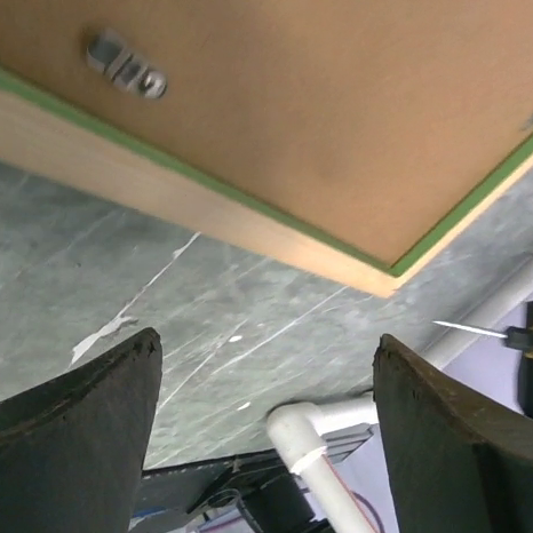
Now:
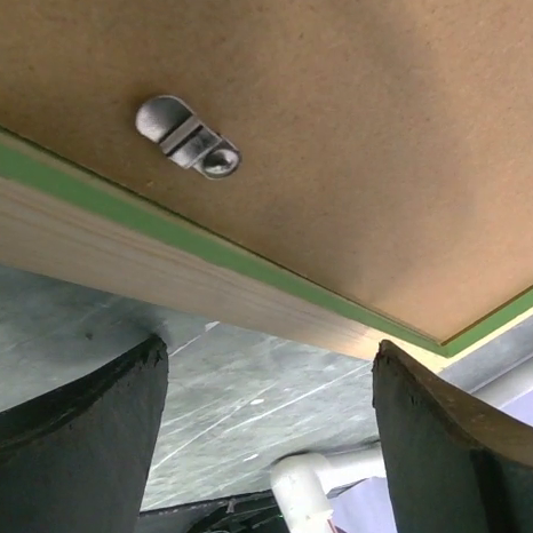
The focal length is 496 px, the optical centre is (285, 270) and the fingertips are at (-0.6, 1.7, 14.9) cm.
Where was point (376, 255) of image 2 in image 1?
[299, 170]
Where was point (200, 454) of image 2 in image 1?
[195, 400]
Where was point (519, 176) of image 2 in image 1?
[397, 93]
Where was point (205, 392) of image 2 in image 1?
[186, 326]
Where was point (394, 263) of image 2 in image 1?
[317, 179]
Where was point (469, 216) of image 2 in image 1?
[369, 131]
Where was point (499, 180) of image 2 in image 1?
[384, 95]
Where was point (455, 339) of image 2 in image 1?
[401, 260]
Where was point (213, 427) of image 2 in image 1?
[200, 367]
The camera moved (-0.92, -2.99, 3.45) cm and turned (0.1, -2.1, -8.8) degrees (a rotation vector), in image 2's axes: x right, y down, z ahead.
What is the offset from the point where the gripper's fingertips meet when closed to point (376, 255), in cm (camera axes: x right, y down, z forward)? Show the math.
Match in image 1: (299, 170)
Lens distortion: small
Corrected for the turn = (299, 170) rotated by (-0.1, 2.1, 8.8) degrees = (332, 175)
Disparity in y = 175 - 255 = -80 px
Pixels from centre = 175 - 270 = -95 px
Depth = (focal length × move down - pixels from centre × move ahead) / disparity = (496 × (-2.99) - (-95) × 3.45) / (-80) = (-1483.04 - (-327.75)) / (-80) = -1155.29 / (-80) = 14.4 cm
Right of the camera = (x - centre x) × depth / focal length = (376 - 285) × 14.4 / 496 = 2.6 cm
Down from the camera = (y - centre y) × depth / focal length = (255 - 270) × 14.4 / 496 = -0.4 cm
From the fingertips = (right, down, depth) - fingertips = (2.6, -0.4, 14.4) - (-0.6, 1.7, 14.9) = (3.2, -2.1, -0.5) cm
Between the fingers? no
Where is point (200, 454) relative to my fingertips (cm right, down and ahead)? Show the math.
Match in image 1: (195, 400)
Lens distortion: small
Corrected for the turn = (195, 400) rotated by (-0.1, 2.1, 8.8) degrees = (195, 386)
Disparity in y = 386 - 454 = -68 px
Pixels from centre = 386 - 270 = 116 px
Depth = (focal length × move down - pixels from centre × move ahead) / disparity = (496 × (-2.99) - 116 × 3.45) / (-68) = (-1483.04 - 400.2) / (-68) = -1883.24 / (-68) = 27.7 cm
Right of the camera = (x - centre x) × depth / focal length = (200 - 285) × 27.7 / 496 = -4.7 cm
Down from the camera = (y - centre y) × depth / focal length = (454 - 270) × 27.7 / 496 = 10.3 cm
From the fingertips = (right, down, depth) - fingertips = (-4.7, 10.3, 27.7) - (-0.6, 1.7, 14.9) = (-4.1, 8.6, 12.8) cm
Between the fingers? no
